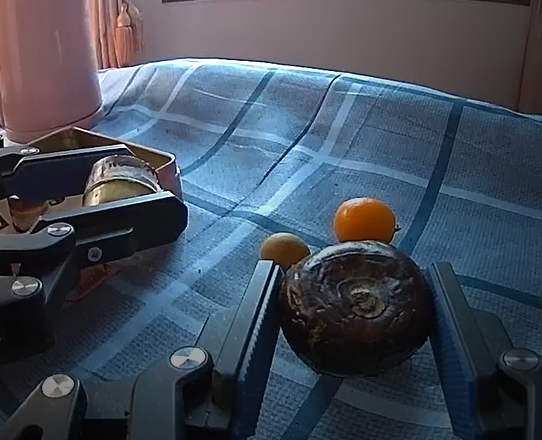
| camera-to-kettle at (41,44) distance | 43.1 centimeters |
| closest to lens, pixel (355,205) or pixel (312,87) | pixel (355,205) |
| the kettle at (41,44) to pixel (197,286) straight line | 36.2 centimeters |
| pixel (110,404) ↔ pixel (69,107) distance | 47.4 centimeters |
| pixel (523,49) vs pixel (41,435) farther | pixel (523,49) |
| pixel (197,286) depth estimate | 26.0 centimeters |
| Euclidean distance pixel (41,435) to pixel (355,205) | 24.2 centimeters |
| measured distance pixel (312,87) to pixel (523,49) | 209.7 centimeters |
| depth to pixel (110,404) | 7.8 centimeters |
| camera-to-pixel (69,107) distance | 47.4 centimeters |
